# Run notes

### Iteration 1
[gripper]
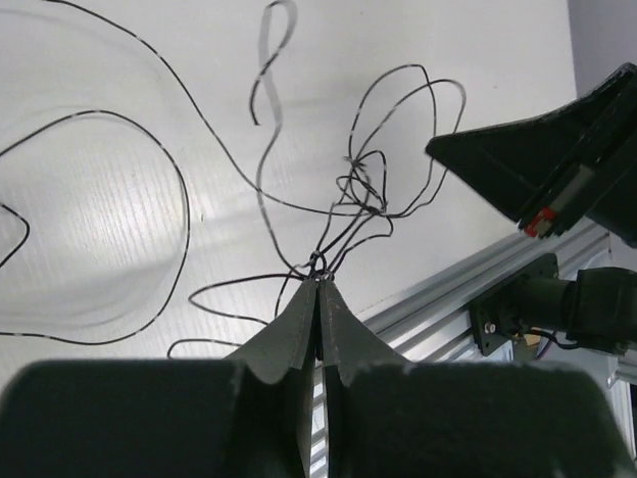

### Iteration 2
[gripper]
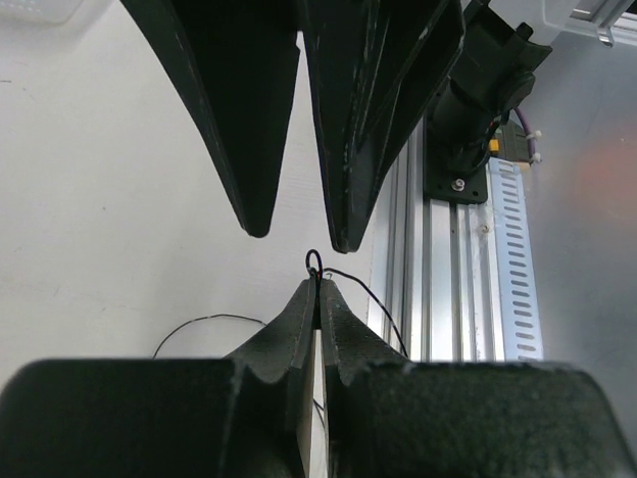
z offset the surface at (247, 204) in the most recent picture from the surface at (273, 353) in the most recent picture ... 0.053 m.
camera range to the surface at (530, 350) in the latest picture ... 0.370 m.
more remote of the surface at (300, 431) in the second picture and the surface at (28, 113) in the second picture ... The surface at (28, 113) in the second picture.
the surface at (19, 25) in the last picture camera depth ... 0.470 m.
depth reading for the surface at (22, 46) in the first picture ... 0.220 m.
